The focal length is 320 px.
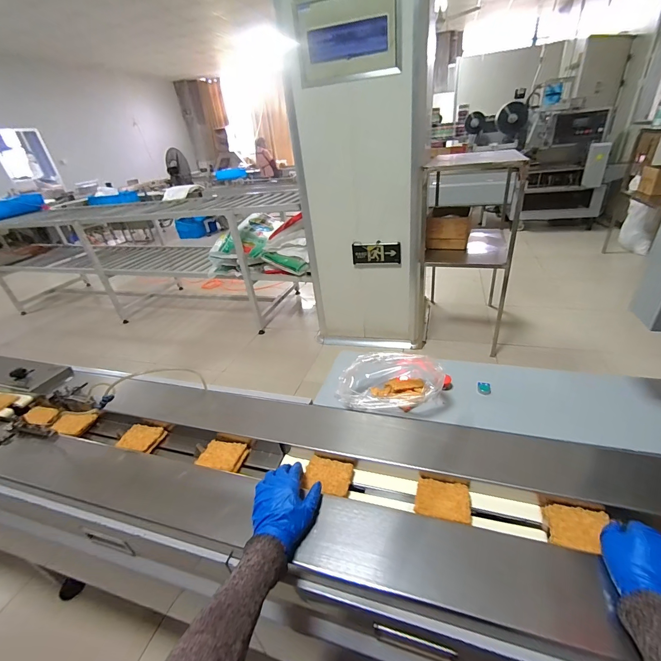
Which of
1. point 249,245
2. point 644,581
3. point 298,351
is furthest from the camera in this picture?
point 298,351

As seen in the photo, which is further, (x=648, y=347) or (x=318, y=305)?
(x=318, y=305)

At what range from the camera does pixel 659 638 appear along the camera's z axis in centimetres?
32.7

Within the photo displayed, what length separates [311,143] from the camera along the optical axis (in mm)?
1831

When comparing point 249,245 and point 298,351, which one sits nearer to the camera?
point 249,245

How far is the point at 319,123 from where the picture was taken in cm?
176.4

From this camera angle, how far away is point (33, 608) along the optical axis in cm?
122.6

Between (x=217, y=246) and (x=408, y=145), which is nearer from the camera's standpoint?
(x=408, y=145)

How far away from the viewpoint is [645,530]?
1.425 feet

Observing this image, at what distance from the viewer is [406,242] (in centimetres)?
196.3

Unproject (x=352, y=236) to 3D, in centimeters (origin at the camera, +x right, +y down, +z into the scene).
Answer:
(14.9, -60.1, 205.5)

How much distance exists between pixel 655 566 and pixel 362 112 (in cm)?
197.3

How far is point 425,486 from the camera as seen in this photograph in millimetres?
592

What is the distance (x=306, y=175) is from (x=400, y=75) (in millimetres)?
680

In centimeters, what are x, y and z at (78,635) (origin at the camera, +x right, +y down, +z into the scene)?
(-94.1, 114.7, 126.5)

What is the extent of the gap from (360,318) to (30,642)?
82.94 inches

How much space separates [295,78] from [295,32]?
0.609ft

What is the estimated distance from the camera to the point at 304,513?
52.7 cm

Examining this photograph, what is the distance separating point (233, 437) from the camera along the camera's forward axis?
2.489 feet

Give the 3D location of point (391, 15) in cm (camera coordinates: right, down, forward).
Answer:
(28.2, -144.1, 145.7)

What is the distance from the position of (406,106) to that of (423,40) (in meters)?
0.263

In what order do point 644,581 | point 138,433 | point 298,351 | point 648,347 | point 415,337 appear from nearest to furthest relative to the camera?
point 644,581 → point 138,433 → point 648,347 → point 415,337 → point 298,351

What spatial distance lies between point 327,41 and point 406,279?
4.256ft
